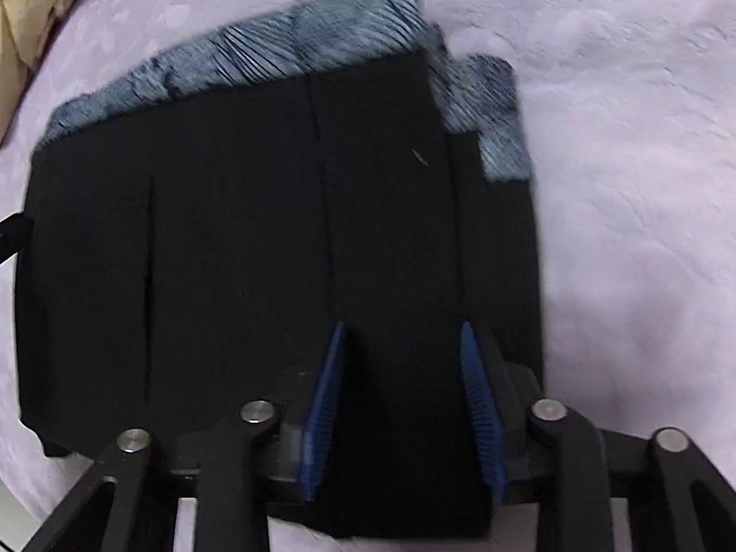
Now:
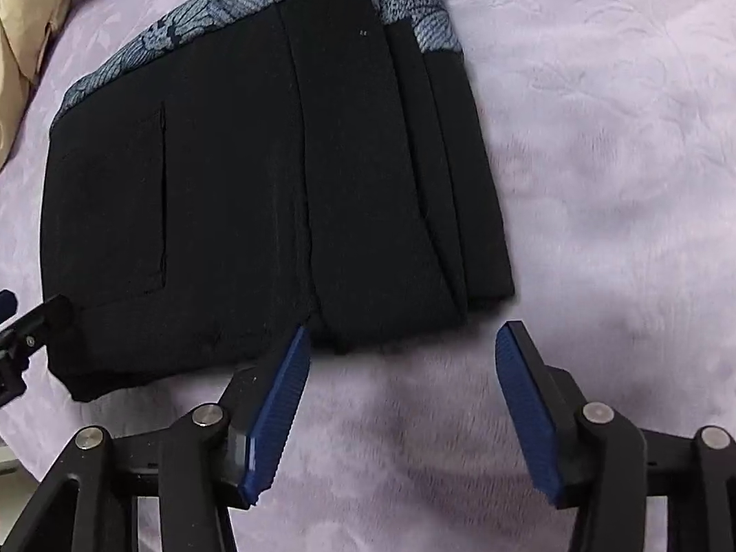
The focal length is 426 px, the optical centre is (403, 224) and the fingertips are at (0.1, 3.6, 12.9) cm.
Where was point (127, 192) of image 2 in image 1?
[106, 274]
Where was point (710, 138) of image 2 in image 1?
out of view
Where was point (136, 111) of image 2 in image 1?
[122, 170]
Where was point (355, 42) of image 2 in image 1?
[406, 159]
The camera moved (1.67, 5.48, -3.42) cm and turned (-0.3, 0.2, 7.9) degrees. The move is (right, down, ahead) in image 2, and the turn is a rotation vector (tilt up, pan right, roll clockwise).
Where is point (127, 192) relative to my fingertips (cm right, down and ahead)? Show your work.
Match in image 1: (106, 274)
Lens distortion: too large to triangulate
Depth by eye ≈ 18.8 cm
Right of the camera ≈ -14.4 cm
Down from the camera ≈ -1.7 cm
Offset = (right, down, depth) - fingertips = (-14.4, -1.7, 18.8) - (0.1, 3.6, 12.9) = (-14.5, -5.3, 5.9) cm
If I closed now, would that point be between the fingertips? no
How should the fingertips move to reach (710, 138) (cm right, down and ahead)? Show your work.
Match in image 1: out of view, so can't triangulate
Depth by eye ≈ 15.4 cm
Right of the camera ≈ 14.1 cm
Down from the camera ≈ -3.9 cm
Offset = (right, down, depth) - fingertips = (14.1, -3.9, 15.4) - (0.1, 3.6, 12.9) = (14.0, -7.5, 2.5) cm
If I closed now, would that point be between the fingertips? no
